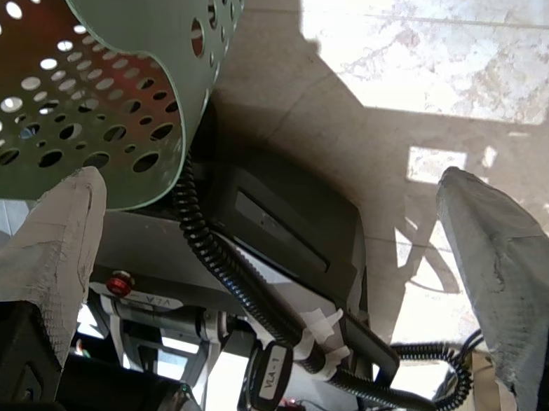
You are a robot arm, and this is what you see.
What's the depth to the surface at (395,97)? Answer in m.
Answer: ~0.519 m
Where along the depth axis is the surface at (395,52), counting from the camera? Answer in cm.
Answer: ~47.8 cm
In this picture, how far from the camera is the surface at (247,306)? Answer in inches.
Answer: ~15.7 in
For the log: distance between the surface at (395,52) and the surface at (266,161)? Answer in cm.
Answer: ~20.0 cm
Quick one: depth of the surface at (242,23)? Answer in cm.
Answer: ~48.9 cm
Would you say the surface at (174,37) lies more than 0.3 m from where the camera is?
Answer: no
